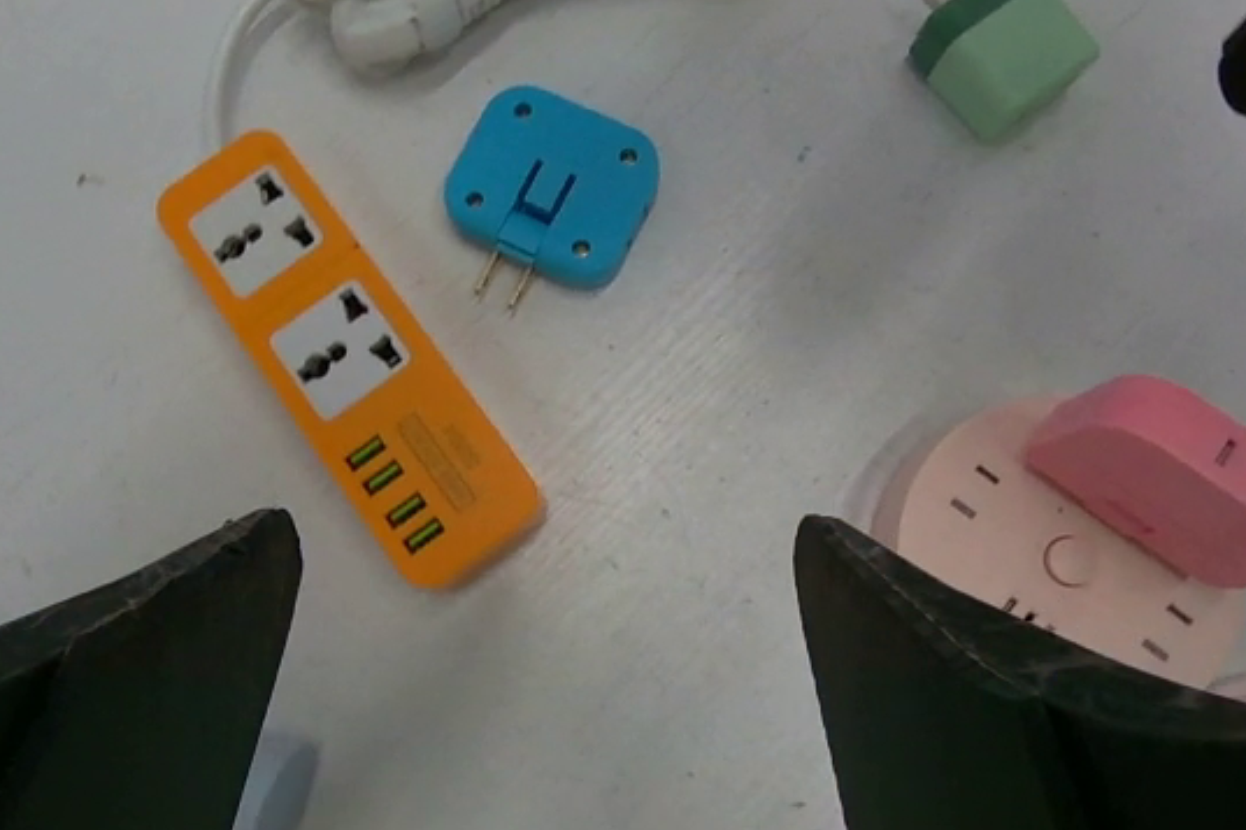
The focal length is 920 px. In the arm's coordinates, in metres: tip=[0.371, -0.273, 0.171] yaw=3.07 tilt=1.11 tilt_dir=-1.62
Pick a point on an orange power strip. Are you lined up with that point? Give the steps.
Orange power strip: pixel (398, 431)
Where the gripper would land if lowered vertically: (580, 589)
Gap right in the image ≈ -0.054 m
Gap up in the image ≈ 0.046 m
Image right, in the arm's axes = (cos(yaw), sin(yaw)) = (cos(3.07), sin(3.07)) = (-0.997, 0.072)
Image up, in the arm's axes = (-sin(yaw), cos(yaw)) = (-0.072, -0.997)
Move = gap right · image right + gap up · image up = -0.054 · (-0.997, 0.072) + 0.046 · (-0.072, -0.997) = (0.051, -0.050) m
Goal = tip + move = (0.371, -0.273) + (0.051, -0.050) = (0.422, -0.323) m
Length of the move = √(0.051² + (-0.050)²) = 0.071 m
Lined up (within 0.02 m)? 0.071 ≥ 0.02, so no
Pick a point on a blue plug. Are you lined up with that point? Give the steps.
Blue plug: pixel (554, 182)
Where the gripper would land if lowered vertically: (580, 589)
Gap right in the image ≈ -0.009 m
Gap up in the image ≈ 0.134 m
Image right, in the arm's axes = (cos(yaw), sin(yaw)) = (cos(3.07), sin(3.07)) = (-0.997, 0.072)
Image up, in the arm's axes = (-sin(yaw), cos(yaw)) = (-0.072, -0.997)
Move = gap right · image right + gap up · image up = -0.009 · (-0.997, 0.072) + 0.134 · (-0.072, -0.997) = (-0.001, -0.134) m
Goal = tip + move = (0.371, -0.273) + (-0.001, -0.134) = (0.370, -0.407) m
Length of the move = √((-0.001)² + (-0.134)²) = 0.134 m
Lined up (within 0.02 m)? 0.134 ≥ 0.02, so no
